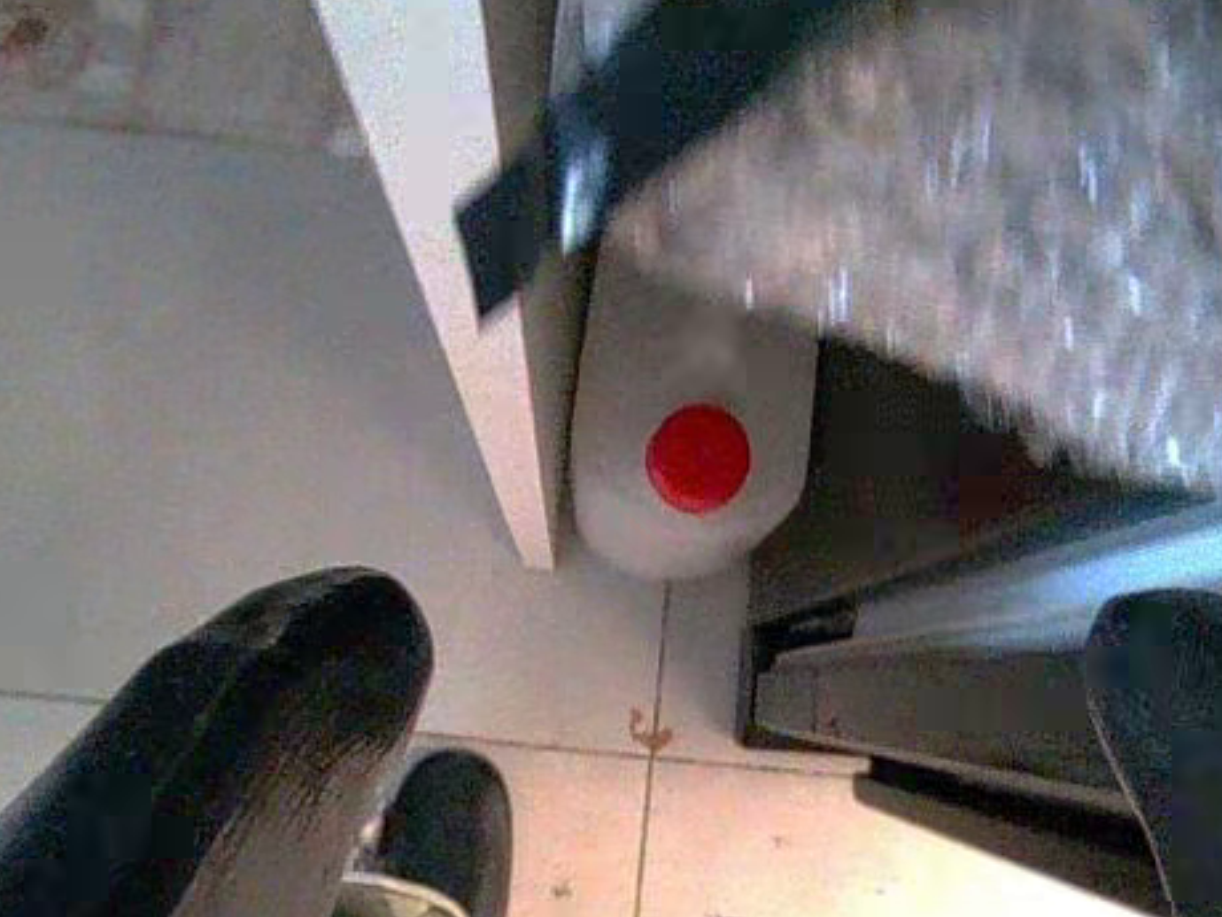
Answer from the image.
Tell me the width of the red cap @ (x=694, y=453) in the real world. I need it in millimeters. 48
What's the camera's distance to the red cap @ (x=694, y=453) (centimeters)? 47.1
